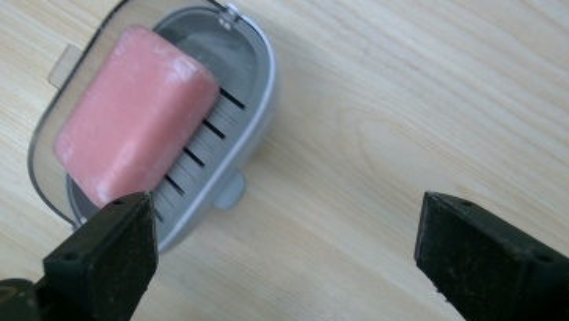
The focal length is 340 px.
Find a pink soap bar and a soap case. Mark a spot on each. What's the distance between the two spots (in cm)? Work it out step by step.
Pink soap bar: pixel (143, 106), depth: about 16.6 cm
Soap case: pixel (205, 27), depth: about 18.5 cm
Difference across the image: about 5.5 cm
Depth difference = 18.5 - 16.6 = 1.9 cm
Total distance = sqrt(difference across the image^2 + depth difference^2) = sqrt(5.5^2 + 1.9^2) = 5.8 cm
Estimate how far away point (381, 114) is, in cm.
20.1
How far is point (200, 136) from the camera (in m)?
0.179
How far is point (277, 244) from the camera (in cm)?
21.3
